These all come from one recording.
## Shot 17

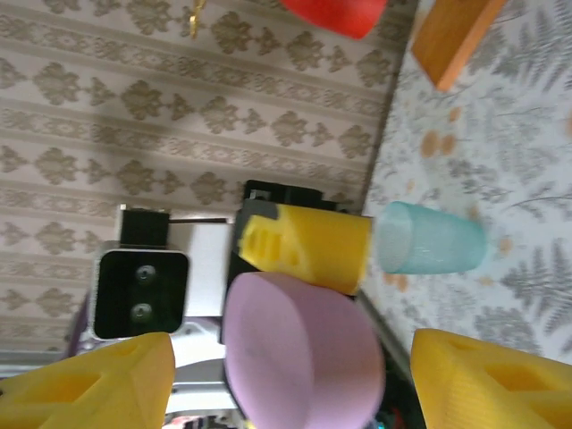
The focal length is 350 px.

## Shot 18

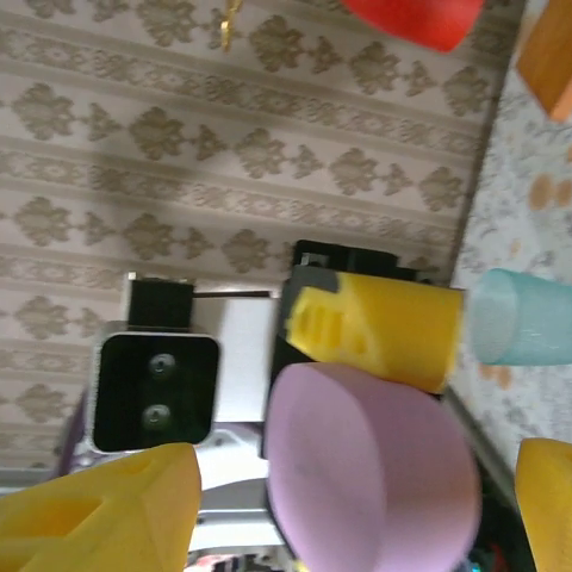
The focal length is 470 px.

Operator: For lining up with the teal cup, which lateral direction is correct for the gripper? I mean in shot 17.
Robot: right
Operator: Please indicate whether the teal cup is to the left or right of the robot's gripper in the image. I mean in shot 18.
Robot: right
